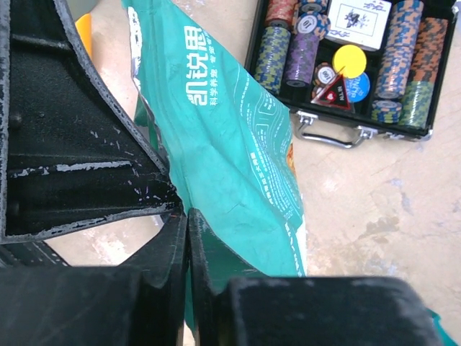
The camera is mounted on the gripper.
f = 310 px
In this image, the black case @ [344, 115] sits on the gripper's right.
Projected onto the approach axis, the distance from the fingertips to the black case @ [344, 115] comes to 29.2cm.
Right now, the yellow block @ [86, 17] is 36.7cm from the gripper tips.
